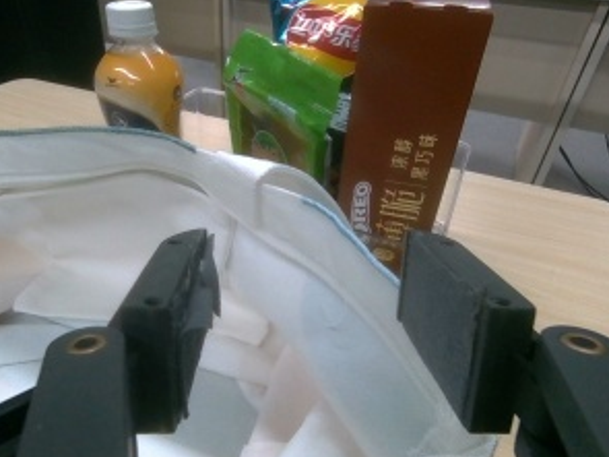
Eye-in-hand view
Between pixel [403, 209] and the white hem seen at [312, 294], the one more in the foreground is the white hem seen at [312, 294].
In this image, the depth of pixel [193, 439] is roughly 22.4cm.
The direct distance between pixel [81, 207] and the white hem seen at [312, 294] works out to 14.6cm.
Pixel [5, 222] appears at a camera distance of 25.2cm.
